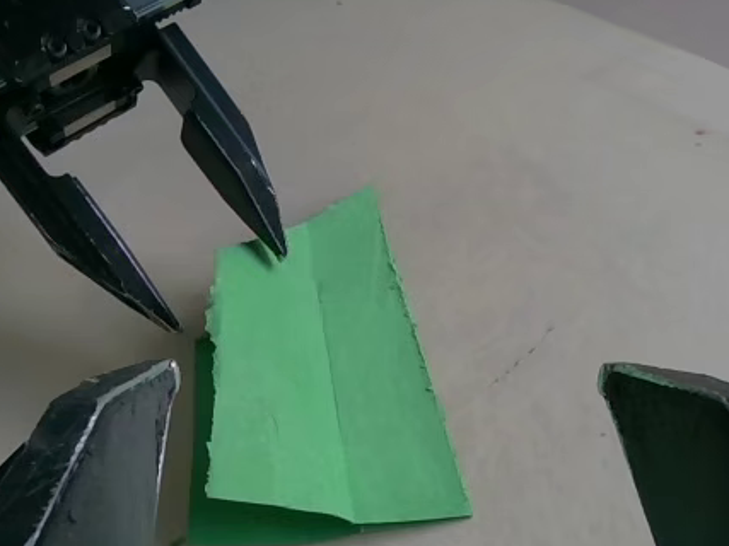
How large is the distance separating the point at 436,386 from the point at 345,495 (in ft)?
0.14

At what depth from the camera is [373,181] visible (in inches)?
10.99

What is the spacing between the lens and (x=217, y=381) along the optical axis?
0.580 ft

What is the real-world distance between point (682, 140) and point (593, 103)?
0.147 ft

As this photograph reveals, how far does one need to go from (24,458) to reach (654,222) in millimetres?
239

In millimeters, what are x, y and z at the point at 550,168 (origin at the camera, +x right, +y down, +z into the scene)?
(78, -44, 283)

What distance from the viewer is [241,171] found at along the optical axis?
0.651 ft

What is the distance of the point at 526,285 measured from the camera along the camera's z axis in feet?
0.77

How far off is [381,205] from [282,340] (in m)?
0.09

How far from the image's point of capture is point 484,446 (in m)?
0.18

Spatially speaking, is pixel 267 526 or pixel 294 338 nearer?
pixel 267 526

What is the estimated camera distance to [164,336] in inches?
8.79

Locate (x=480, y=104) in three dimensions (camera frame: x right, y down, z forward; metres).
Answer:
(0.055, -0.079, 0.319)

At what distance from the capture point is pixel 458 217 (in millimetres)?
261

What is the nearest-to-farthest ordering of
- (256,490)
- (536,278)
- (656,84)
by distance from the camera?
(256,490), (536,278), (656,84)

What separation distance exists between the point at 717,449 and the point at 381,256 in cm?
17.0

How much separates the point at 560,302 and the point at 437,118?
12.3 centimetres

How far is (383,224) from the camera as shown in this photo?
259 millimetres

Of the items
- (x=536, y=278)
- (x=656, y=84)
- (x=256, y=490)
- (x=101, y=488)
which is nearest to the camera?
(x=101, y=488)

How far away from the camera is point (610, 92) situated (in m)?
0.32

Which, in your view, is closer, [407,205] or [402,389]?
[402,389]

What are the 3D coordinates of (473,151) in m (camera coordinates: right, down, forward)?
(0.047, -0.053, 0.293)

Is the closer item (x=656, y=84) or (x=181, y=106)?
(x=181, y=106)
